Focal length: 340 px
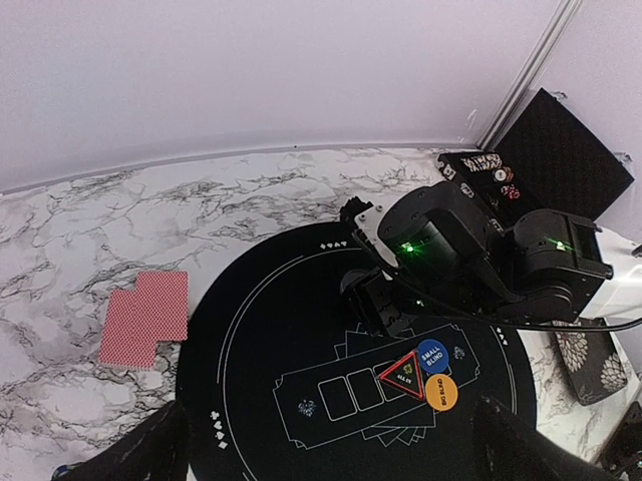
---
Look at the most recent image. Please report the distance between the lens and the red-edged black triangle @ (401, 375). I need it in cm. About 38.5 cm from the camera.
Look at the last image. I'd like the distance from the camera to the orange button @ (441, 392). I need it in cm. I'd say 38.1 cm.
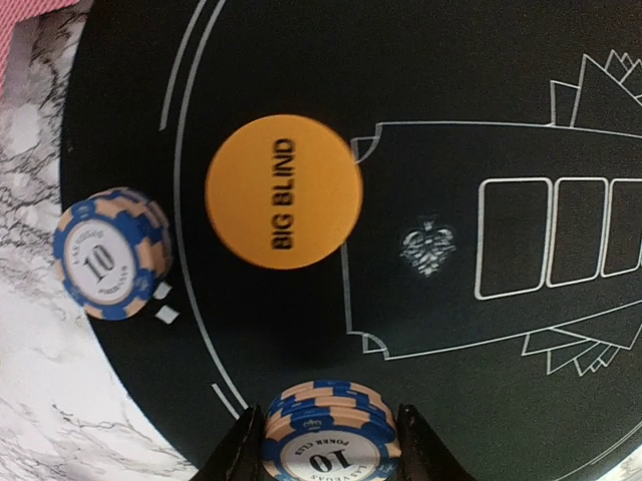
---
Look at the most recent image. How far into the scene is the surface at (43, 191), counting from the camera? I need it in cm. Depth: 10.3 cm.
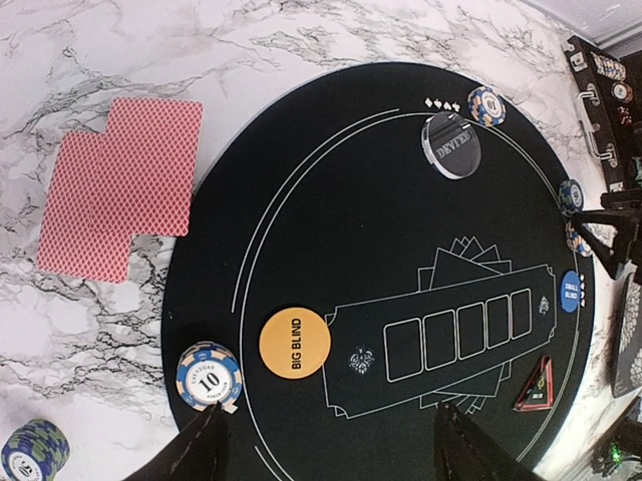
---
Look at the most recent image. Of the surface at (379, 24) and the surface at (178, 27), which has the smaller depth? I'd say the surface at (178, 27).
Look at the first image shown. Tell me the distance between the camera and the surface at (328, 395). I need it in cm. It's 35.1 cm away.
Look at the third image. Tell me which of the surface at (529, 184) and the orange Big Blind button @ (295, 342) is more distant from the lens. The farther one is the surface at (529, 184).
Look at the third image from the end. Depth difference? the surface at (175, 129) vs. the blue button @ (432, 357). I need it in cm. The surface at (175, 129) sits 7.8 cm further back.
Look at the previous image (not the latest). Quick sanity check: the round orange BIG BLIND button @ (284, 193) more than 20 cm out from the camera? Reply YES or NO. NO.
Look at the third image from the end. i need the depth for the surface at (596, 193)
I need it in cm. About 56.1 cm.
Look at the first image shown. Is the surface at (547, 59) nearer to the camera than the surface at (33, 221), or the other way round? The surface at (33, 221) is closer to the camera.
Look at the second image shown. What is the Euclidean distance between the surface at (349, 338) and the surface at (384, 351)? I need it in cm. Estimated: 1.5 cm.
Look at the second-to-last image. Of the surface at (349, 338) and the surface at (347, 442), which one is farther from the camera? the surface at (349, 338)
